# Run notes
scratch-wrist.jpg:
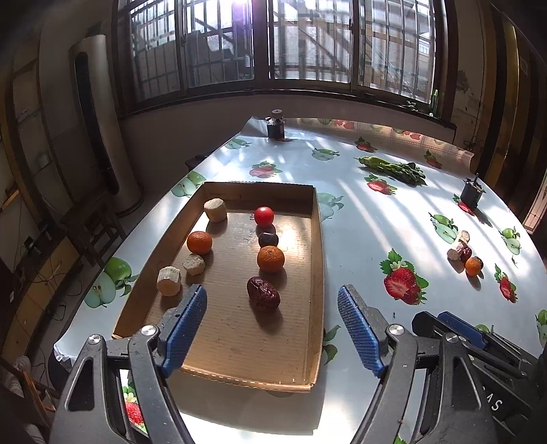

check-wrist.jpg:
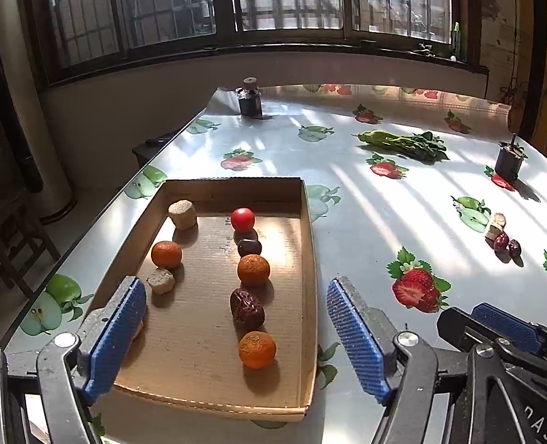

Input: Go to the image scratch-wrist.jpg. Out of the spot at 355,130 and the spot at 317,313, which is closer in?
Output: The spot at 317,313
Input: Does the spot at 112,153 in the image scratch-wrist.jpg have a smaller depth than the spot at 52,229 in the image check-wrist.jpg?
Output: Yes
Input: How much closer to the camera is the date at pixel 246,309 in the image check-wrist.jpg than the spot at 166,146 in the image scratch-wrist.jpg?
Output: 1.2 meters
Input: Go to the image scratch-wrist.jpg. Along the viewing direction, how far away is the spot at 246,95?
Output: 1.1 meters
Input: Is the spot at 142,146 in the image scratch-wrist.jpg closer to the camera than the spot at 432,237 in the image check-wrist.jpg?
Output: No
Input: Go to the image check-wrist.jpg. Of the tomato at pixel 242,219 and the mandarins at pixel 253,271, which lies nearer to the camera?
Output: The mandarins
